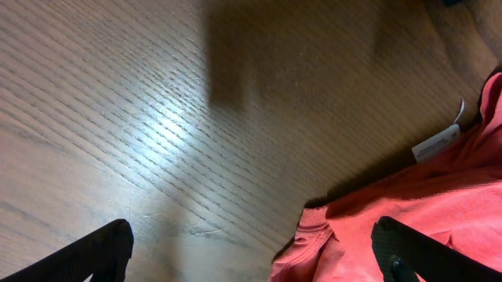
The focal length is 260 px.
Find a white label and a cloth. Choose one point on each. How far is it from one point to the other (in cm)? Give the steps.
White label: at (427, 149), depth ≈ 17.1 cm
Cloth: at (441, 196), depth ≈ 16.0 cm
Gap across the image ≈ 3.0 cm
Depth gap = 17.1 - 16.0 = 1.1 cm
Total distance = sqrt(gap across the image^2 + depth gap^2) = sqrt(3.0^2 + 1.1^2) = 3.2 cm
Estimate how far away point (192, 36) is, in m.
0.139
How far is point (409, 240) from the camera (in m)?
0.076
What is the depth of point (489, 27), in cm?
14.2
